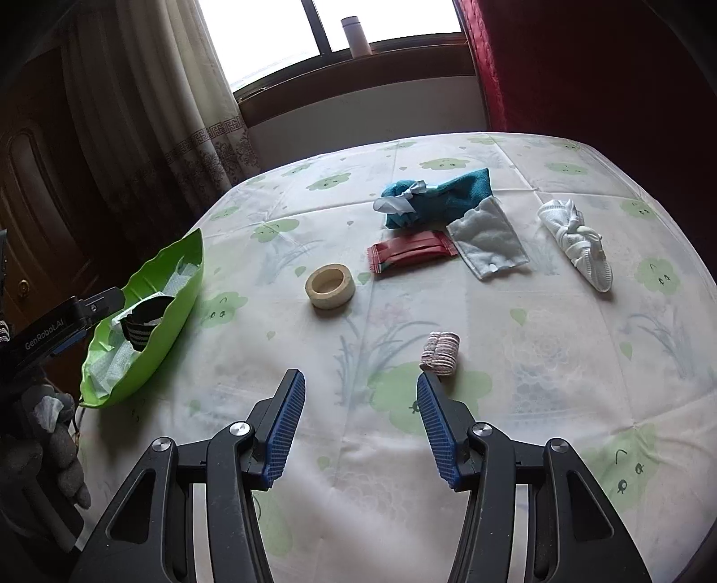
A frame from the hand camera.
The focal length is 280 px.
If you extend the line from the knotted white sock located at (x=578, y=242) through the red wrapper beyond the red wrapper, does it keep heading right or left horizontally?

Left.

If the grey-white pouch gets towed away from the middle of the image, which side goes first, right or left?

Right.

An arrow drawn on the photo from the red wrapper to the knotted white sock located at (x=578, y=242) points which way horizontally, left or right?

Right.

Was the camera aimed too far right to have the tray located at (x=148, y=341) centred?

Yes.

